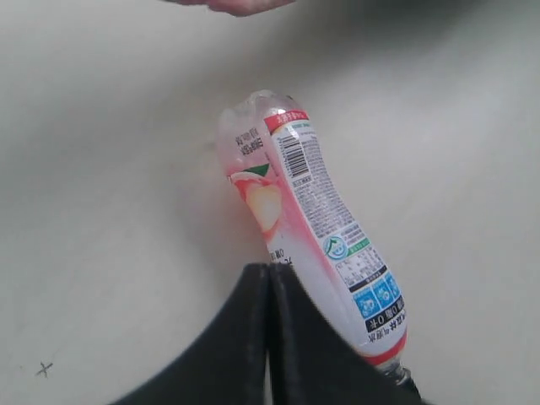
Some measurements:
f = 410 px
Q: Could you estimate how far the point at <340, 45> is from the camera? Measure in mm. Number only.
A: 355
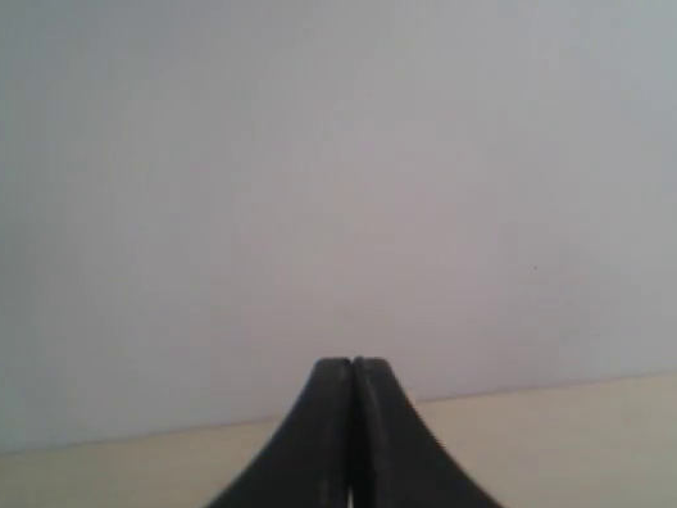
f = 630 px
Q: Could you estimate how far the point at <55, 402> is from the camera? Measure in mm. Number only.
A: 697
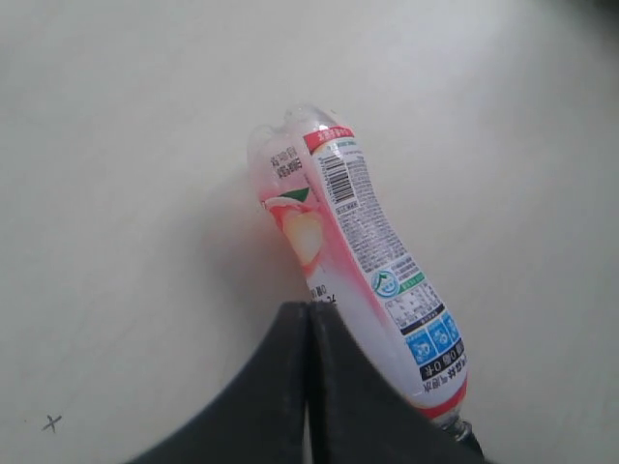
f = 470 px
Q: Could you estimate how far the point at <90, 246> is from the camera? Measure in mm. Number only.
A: 271
